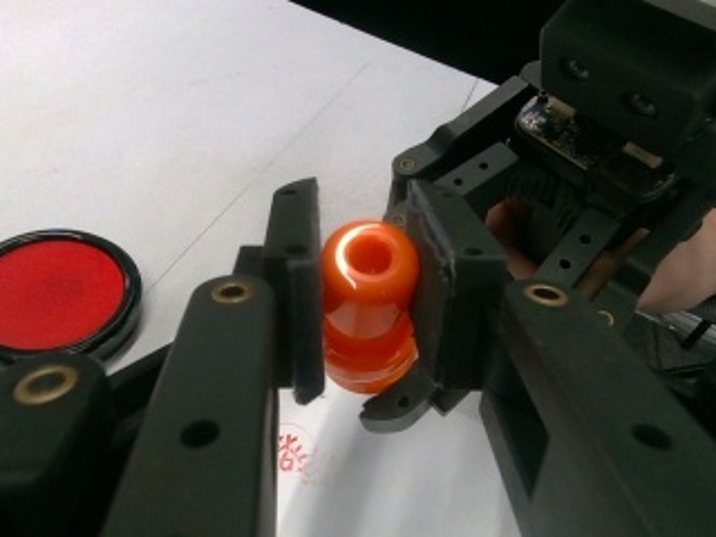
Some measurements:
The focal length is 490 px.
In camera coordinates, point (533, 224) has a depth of 19.0 cm.
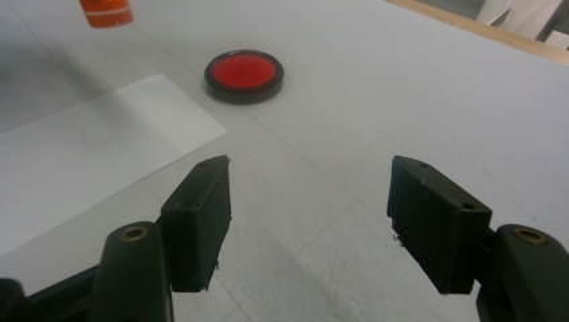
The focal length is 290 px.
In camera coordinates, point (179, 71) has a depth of 27.0 cm.
